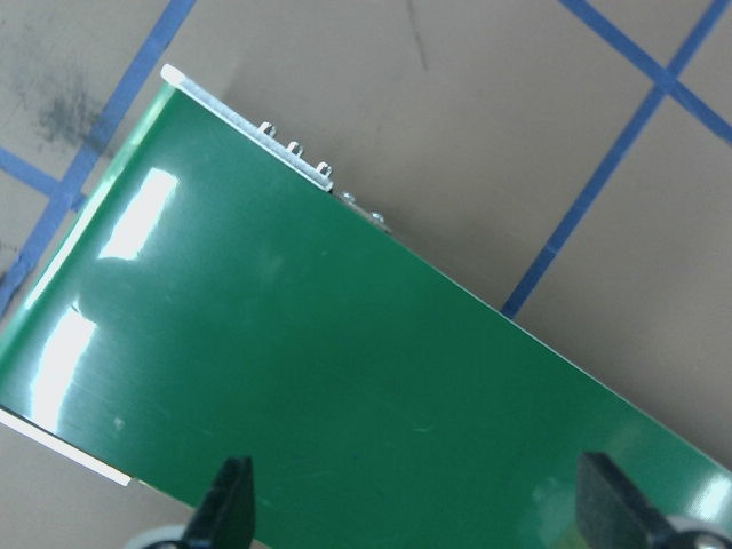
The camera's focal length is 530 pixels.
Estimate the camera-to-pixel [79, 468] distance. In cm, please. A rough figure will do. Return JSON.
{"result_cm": 30}
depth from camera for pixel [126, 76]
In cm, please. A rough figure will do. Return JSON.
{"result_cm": 27}
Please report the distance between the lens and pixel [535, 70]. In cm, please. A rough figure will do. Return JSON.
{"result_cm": 30}
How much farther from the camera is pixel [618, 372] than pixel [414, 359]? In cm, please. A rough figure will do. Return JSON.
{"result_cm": 9}
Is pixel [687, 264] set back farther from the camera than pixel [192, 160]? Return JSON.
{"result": true}
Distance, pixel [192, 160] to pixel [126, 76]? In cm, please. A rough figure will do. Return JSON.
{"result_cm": 10}
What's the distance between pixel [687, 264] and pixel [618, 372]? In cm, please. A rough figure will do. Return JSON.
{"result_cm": 8}
